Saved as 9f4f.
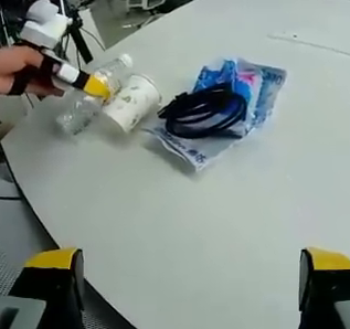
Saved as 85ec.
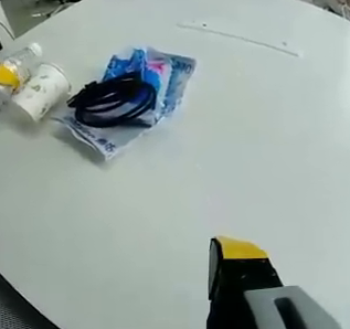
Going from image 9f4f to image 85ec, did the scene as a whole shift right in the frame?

no

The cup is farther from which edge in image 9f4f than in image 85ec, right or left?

left

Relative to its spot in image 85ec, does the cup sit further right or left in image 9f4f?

right

